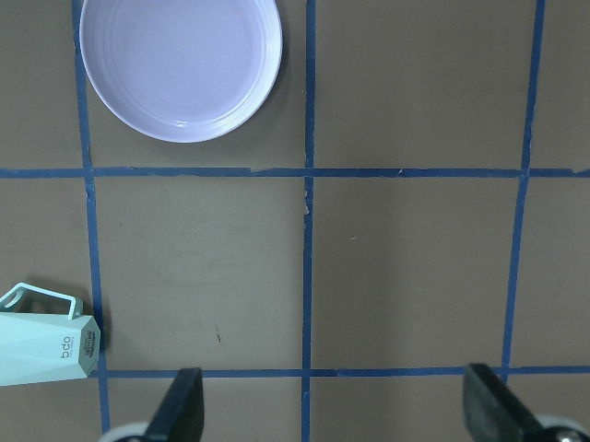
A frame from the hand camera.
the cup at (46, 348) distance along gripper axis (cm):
26.2
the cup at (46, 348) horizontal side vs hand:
left
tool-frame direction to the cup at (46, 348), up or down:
down
